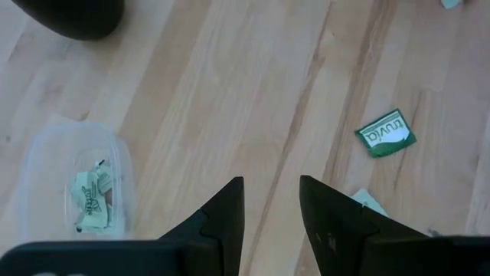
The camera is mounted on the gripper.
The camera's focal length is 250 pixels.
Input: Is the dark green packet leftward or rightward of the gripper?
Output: right
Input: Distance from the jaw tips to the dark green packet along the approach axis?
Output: 14.5 cm
